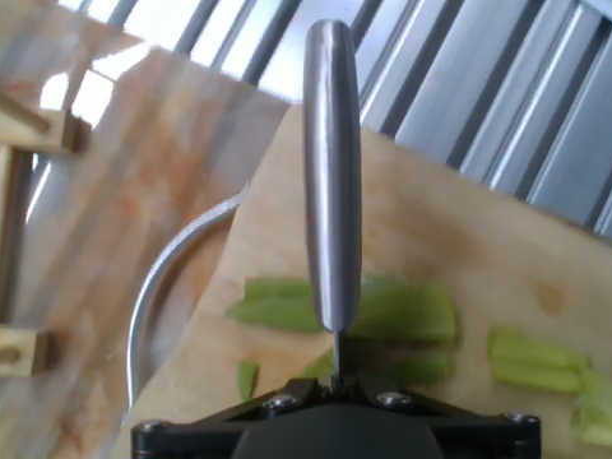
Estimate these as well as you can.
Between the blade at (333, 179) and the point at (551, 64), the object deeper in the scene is the point at (551, 64).
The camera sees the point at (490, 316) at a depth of 277 millimeters.
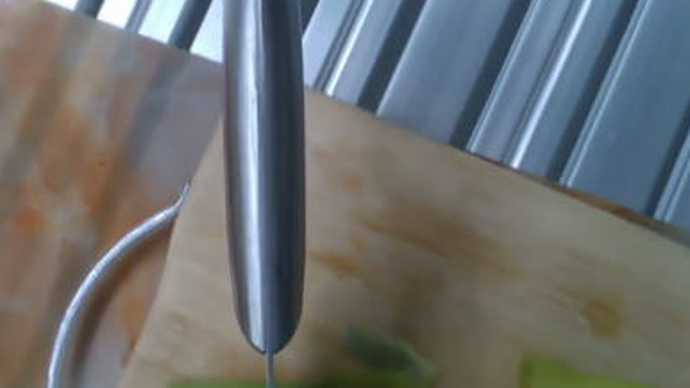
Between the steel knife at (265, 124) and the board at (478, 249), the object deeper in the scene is the board.
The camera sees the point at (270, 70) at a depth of 160 millimeters.
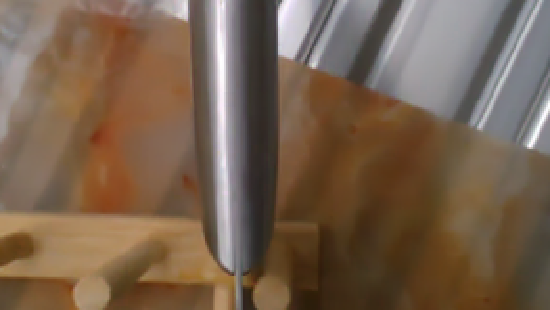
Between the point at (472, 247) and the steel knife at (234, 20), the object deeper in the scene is the point at (472, 247).
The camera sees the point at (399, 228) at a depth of 302 millimeters.
